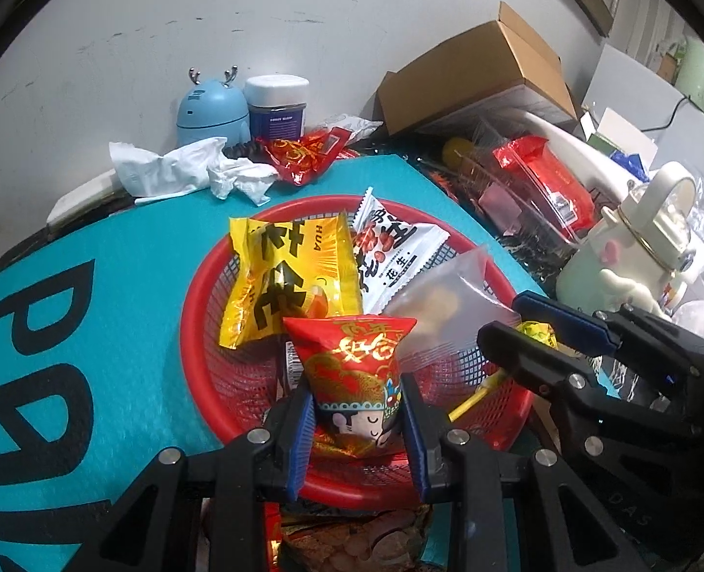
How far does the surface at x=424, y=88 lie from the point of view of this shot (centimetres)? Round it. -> 33 centimetres or so.
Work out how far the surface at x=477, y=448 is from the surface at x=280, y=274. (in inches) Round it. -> Looks like 4 inches.
